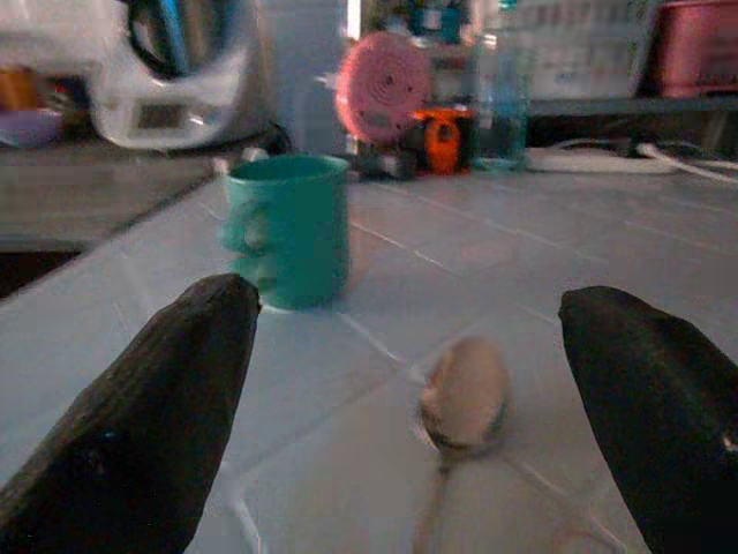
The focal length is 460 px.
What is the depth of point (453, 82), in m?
0.693
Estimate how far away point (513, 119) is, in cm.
59.5
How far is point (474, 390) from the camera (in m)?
0.221
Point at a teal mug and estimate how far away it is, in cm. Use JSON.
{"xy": [288, 227], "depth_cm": 26.8}
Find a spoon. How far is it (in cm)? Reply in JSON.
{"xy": [465, 397], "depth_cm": 21.7}
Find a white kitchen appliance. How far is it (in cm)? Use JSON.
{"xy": [203, 103], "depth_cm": 80.8}
